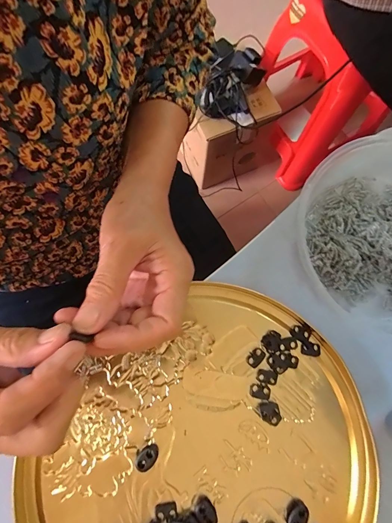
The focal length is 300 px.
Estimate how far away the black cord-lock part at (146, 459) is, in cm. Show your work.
Edges: (146, 445), (146, 471)
Physical size ≈ 2.3 cm
Size in the image = 471 − 445 = 26 px
Distance from the camera = focal length × physical size ÷ size in the image = 300 × 2.3 ÷ 26 = 26.5 cm
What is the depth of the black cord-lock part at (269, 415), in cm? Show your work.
Edges: (270, 400), (270, 425)
Physical size ≈ 2.2 cm
Size in the image = 425 − 400 = 25 px
Distance from the camera = focal length × physical size ÷ size in the image = 300 × 2.2 ÷ 25 = 26.4 cm
